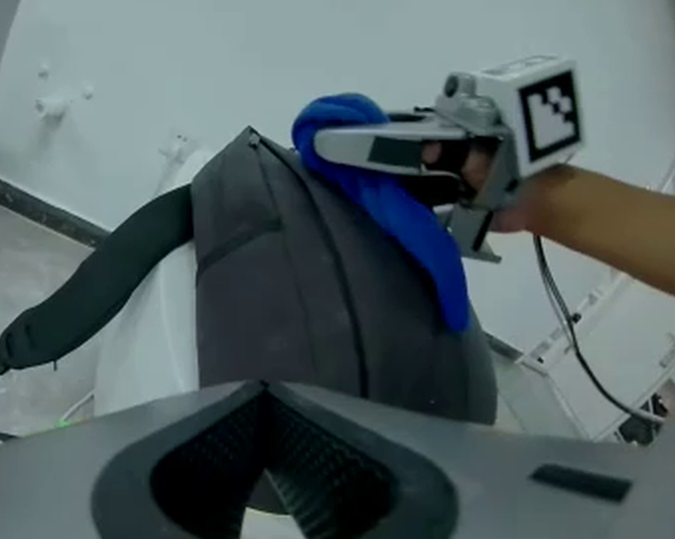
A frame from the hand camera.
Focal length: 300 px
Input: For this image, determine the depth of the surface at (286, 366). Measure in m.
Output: Somewhere near 0.172 m.
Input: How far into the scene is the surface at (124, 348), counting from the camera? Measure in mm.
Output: Roughly 289 mm.
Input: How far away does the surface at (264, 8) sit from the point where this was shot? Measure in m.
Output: 0.555 m from the camera.
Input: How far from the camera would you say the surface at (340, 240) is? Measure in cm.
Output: 20.4 cm from the camera.
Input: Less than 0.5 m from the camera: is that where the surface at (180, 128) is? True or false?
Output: False
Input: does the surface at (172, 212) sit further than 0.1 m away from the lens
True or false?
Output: True
